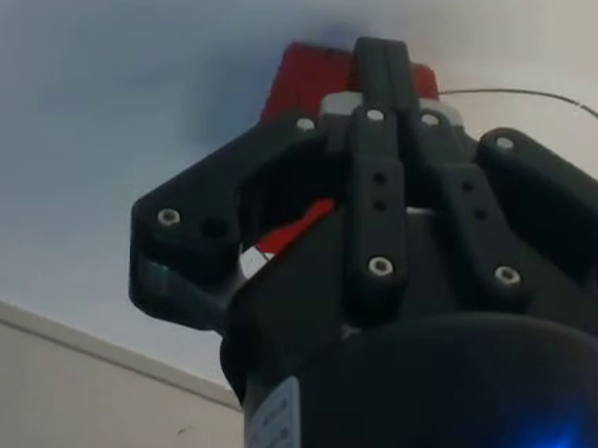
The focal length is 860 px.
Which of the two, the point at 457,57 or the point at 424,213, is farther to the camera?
the point at 457,57

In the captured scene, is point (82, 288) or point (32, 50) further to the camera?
point (82, 288)

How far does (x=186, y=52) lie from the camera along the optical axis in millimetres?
277

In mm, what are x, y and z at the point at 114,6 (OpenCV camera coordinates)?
(-56, -66, 260)

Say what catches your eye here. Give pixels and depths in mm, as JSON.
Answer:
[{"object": "cube", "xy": [306, 77], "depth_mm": 271}]

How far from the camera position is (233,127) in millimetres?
308

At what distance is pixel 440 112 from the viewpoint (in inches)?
7.46

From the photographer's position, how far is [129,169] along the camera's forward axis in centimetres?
32.5

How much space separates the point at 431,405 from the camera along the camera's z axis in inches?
4.25

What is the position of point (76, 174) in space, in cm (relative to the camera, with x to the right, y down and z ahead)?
(-8.4, -1.9, 32.6)

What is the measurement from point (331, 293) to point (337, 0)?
0.480 ft

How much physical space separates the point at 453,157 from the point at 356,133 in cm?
2.0

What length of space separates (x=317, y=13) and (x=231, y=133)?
2.49 inches

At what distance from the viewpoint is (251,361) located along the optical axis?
0.13 meters

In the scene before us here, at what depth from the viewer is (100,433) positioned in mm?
550

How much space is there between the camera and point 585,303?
0.14 metres

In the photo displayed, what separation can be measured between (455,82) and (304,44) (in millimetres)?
54

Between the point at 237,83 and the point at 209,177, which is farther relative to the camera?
the point at 237,83
